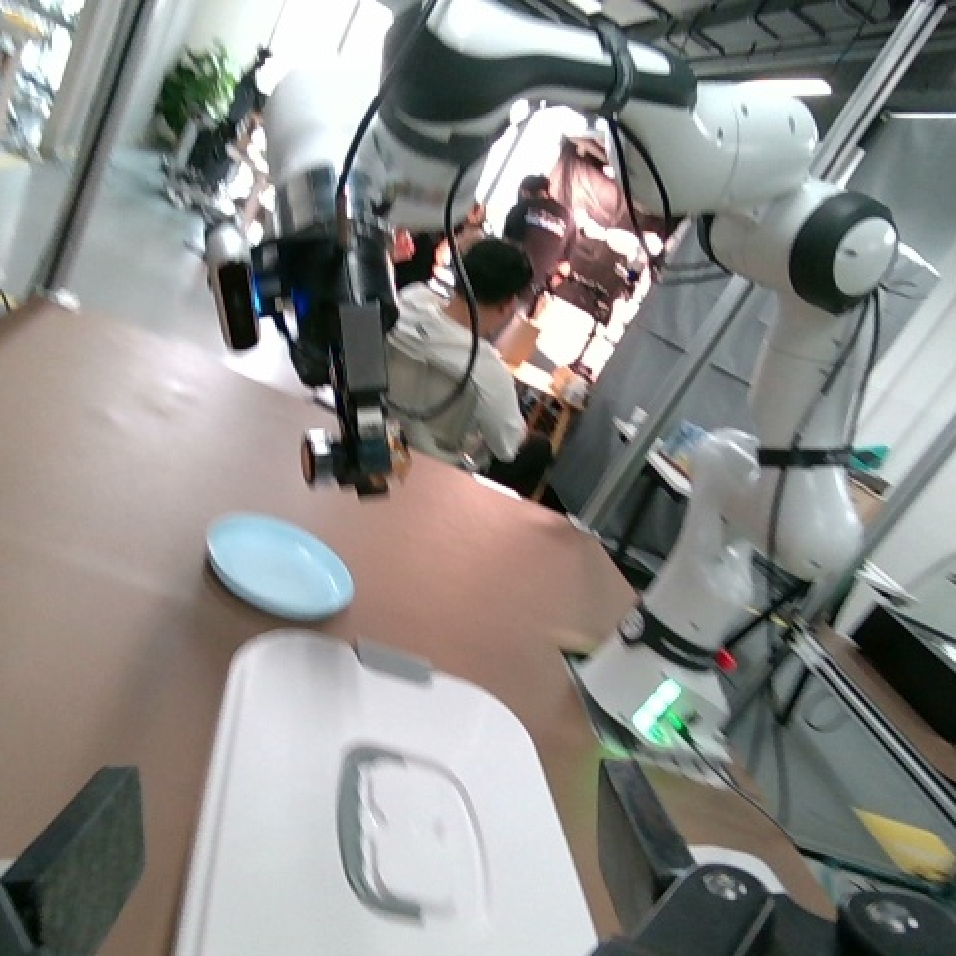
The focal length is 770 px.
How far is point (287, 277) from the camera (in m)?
0.588
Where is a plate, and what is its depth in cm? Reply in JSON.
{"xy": [265, 558], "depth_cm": 96.2}
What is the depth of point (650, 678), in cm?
104.4
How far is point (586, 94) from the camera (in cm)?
58.5
